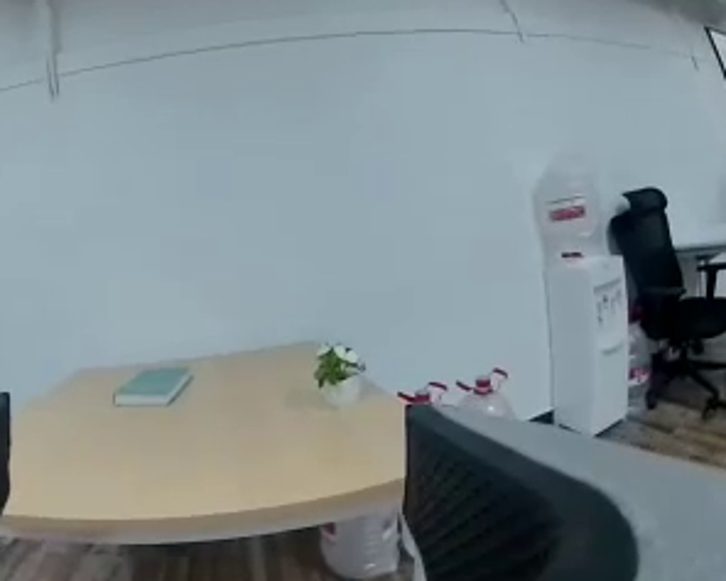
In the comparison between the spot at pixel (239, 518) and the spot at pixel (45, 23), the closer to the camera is the spot at pixel (239, 518).
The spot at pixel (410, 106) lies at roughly 168cm from the camera.
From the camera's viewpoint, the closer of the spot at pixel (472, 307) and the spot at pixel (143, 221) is the spot at pixel (143, 221).
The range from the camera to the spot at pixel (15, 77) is 99cm.
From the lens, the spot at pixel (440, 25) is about 175cm away.
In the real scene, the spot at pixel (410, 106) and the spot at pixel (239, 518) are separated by 172cm, point to point.
